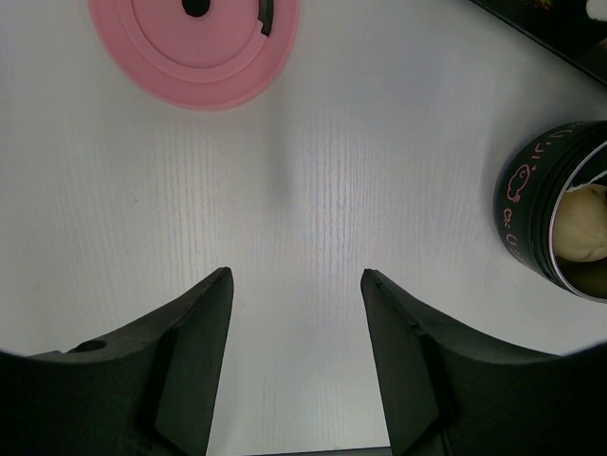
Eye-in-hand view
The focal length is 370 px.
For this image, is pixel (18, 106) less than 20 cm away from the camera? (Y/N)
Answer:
N
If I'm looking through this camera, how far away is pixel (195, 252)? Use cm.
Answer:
27.4
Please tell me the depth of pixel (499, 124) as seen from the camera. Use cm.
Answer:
26.9
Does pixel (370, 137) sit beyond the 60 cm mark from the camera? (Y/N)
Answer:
N
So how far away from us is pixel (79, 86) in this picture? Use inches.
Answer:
9.3
